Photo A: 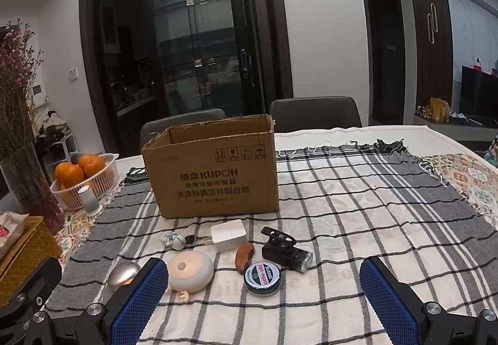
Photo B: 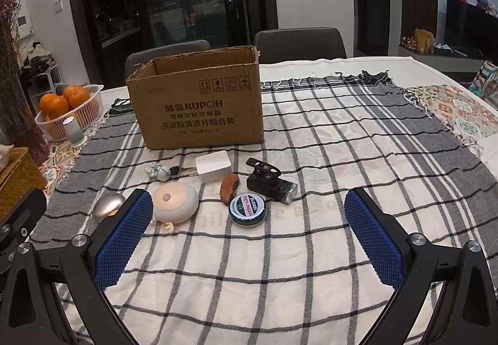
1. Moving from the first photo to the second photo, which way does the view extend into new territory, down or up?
down
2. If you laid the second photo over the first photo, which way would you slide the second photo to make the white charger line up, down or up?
down
